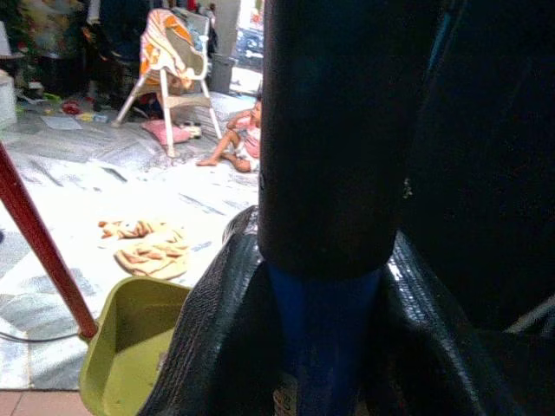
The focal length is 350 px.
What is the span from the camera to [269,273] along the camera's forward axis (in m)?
0.06

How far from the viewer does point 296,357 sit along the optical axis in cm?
6.6

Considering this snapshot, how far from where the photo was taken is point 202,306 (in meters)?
0.06

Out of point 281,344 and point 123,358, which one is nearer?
point 281,344

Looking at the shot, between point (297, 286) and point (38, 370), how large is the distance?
3.479 feet

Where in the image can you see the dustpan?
[131,347]

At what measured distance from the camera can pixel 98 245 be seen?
1298 mm

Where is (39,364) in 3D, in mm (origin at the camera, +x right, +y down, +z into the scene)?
(-584, 394, 870)

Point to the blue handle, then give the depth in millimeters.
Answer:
(321, 333), 63 millimeters

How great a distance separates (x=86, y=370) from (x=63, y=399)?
1.468 feet

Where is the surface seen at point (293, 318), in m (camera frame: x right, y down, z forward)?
(0.003, 0.020, 0.063)

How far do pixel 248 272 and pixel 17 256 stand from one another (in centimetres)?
139.7

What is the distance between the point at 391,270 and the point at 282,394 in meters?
0.03

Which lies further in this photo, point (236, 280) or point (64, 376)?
point (64, 376)

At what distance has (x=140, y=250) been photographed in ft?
4.18

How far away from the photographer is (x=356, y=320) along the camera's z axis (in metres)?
0.06

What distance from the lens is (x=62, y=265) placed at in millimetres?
446

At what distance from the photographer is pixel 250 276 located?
0.199ft

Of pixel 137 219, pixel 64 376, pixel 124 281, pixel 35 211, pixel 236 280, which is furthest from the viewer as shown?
pixel 137 219
